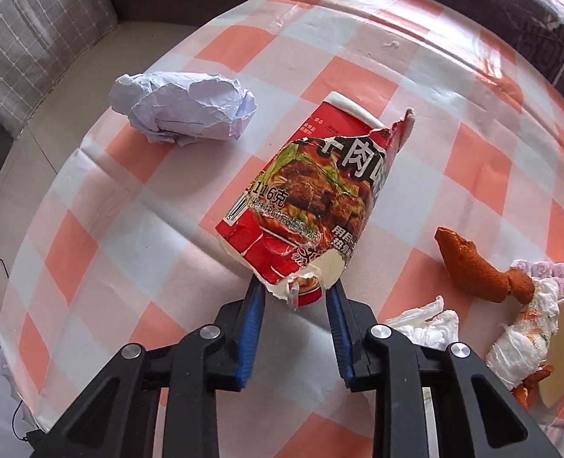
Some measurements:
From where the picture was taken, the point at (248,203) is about 0.104 m away.
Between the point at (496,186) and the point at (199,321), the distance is 0.217 m.
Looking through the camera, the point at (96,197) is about 0.163 m away.
